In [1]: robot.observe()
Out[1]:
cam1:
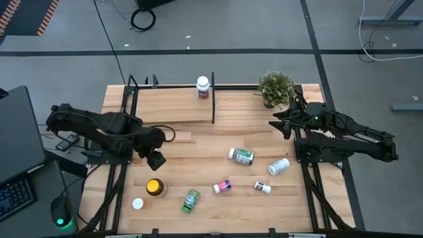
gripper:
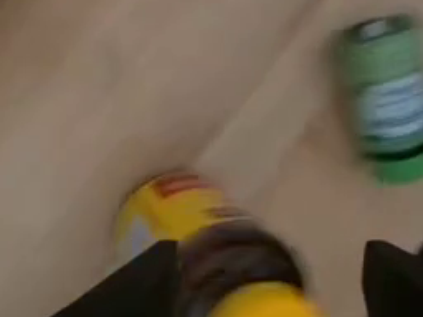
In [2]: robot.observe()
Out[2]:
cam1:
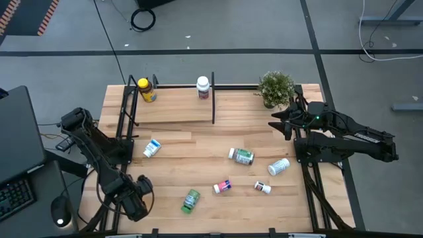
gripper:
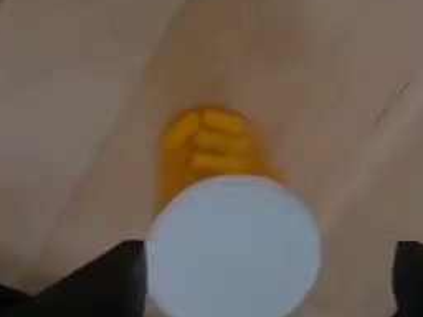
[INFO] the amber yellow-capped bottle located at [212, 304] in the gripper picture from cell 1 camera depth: 21.6 centimeters.
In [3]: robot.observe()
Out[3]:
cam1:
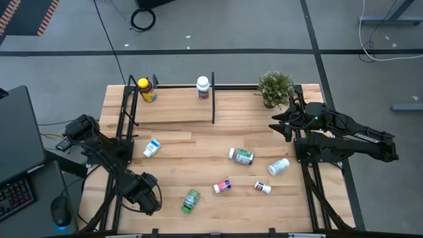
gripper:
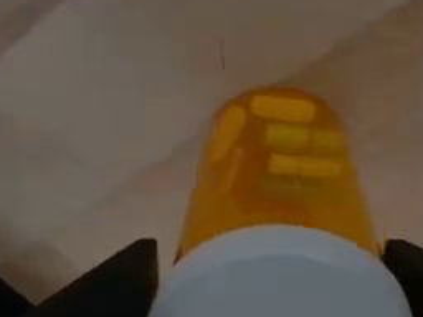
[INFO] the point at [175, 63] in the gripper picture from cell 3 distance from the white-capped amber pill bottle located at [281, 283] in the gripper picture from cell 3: 7.1 centimeters.
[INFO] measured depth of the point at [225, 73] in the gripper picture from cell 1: 31.6 centimeters.
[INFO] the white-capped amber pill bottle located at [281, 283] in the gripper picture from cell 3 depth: 7.9 centimeters.
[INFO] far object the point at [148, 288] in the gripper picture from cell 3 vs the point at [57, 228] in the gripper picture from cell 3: The point at [57, 228] in the gripper picture from cell 3.
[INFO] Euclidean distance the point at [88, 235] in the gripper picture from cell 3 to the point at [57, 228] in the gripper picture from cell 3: 1.0 centimeters.
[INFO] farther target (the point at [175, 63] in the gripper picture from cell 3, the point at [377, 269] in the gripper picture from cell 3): The point at [175, 63] in the gripper picture from cell 3.
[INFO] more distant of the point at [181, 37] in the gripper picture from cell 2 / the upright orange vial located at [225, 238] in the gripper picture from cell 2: The point at [181, 37] in the gripper picture from cell 2.
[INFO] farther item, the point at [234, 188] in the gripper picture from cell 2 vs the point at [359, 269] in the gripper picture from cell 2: The point at [359, 269] in the gripper picture from cell 2.
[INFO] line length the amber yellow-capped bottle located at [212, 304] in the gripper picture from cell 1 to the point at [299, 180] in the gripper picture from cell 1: 15.5 centimeters.
